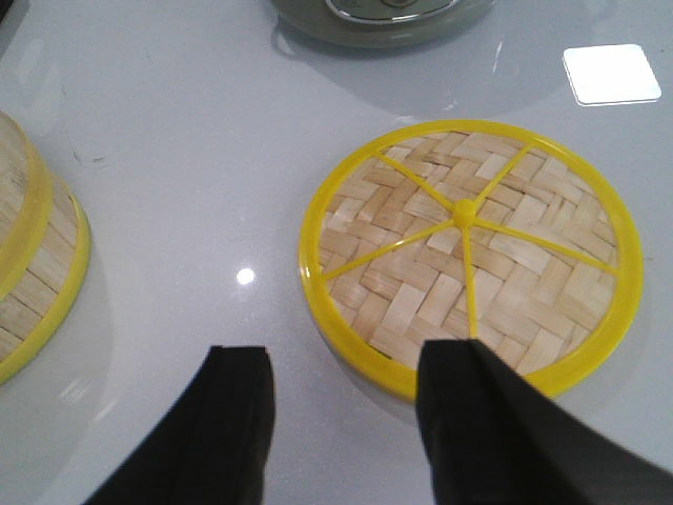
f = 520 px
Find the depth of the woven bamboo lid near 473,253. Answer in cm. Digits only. 31.8
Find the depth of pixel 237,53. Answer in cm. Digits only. 50.7
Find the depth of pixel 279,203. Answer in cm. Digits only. 40.3
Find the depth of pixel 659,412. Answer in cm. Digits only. 29.4
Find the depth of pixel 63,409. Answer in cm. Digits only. 32.9
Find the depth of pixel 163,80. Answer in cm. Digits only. 49.6
